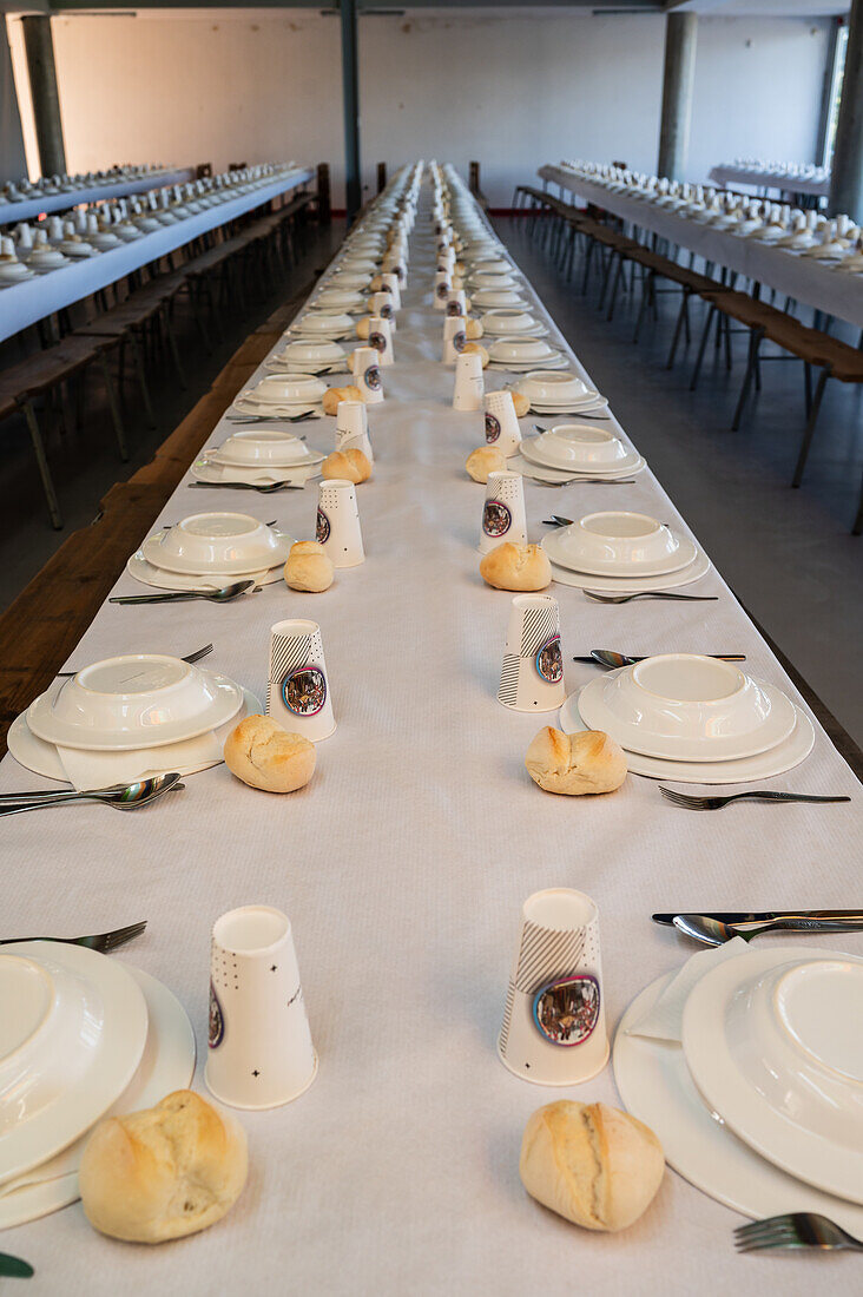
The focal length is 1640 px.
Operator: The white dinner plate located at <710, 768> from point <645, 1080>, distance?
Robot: 42.6 centimeters
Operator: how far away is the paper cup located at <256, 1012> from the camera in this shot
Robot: 107.0 centimeters
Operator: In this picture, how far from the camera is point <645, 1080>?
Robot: 110.6 centimeters
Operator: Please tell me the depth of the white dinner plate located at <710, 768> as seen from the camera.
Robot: 147.6 centimeters
